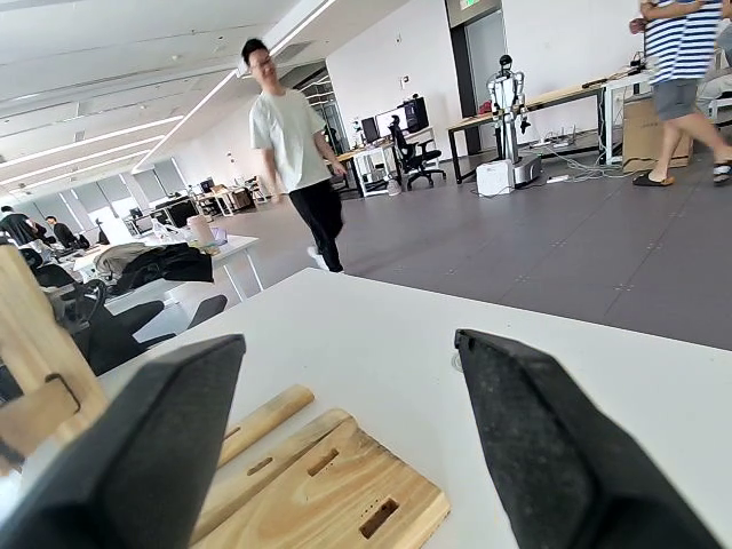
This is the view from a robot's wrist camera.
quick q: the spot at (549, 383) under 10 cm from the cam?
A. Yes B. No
A
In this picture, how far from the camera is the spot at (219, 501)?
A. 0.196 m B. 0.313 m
B
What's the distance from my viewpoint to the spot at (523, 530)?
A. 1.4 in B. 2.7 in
B
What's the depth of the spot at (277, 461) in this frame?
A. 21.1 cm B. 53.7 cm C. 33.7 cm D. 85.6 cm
C
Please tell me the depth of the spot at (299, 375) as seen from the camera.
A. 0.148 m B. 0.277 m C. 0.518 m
C
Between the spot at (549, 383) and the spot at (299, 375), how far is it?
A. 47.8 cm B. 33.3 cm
A
